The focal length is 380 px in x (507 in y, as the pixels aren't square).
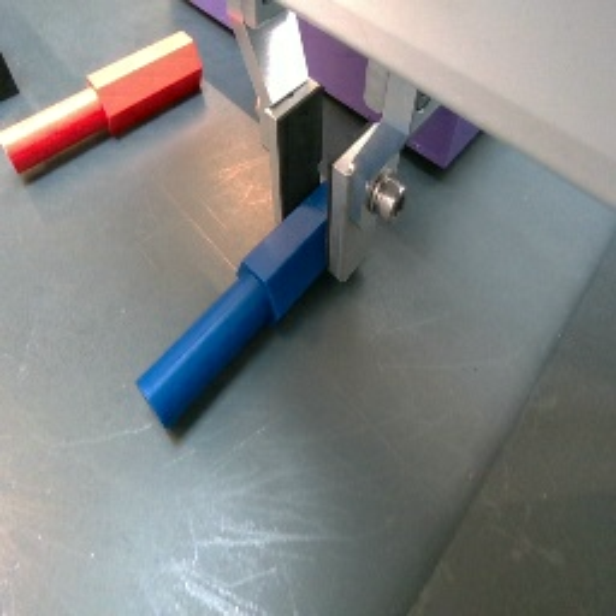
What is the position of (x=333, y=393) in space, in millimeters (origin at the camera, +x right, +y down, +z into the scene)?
(11, 22, 129)

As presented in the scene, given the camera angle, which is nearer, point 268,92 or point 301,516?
point 301,516

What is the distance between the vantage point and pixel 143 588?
0.102 metres

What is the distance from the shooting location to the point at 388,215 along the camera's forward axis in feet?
0.407

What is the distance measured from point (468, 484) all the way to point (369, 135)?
0.087 metres

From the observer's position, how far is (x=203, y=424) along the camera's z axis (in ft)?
0.405

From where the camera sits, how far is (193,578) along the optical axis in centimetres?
10.3

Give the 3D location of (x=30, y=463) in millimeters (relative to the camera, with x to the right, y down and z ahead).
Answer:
(-86, 37, 117)

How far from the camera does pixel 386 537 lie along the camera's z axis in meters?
0.108

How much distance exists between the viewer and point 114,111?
0.612ft

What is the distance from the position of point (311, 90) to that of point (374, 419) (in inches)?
3.60

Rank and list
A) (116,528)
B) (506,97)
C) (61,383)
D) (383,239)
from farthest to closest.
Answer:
(383,239)
(61,383)
(116,528)
(506,97)

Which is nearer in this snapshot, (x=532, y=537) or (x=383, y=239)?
(x=532, y=537)

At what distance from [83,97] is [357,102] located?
0.137 meters

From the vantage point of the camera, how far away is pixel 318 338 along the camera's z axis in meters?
0.139

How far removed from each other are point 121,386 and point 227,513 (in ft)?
0.169

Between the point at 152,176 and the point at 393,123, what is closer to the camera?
the point at 393,123

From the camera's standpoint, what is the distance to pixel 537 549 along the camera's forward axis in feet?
0.277

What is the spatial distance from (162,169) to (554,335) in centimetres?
17.8

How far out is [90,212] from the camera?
0.556 feet

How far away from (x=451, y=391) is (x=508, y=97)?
0.085 metres

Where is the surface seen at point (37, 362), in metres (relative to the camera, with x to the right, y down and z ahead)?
(-0.095, 0.015, 0.134)

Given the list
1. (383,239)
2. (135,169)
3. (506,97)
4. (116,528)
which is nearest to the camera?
(506,97)
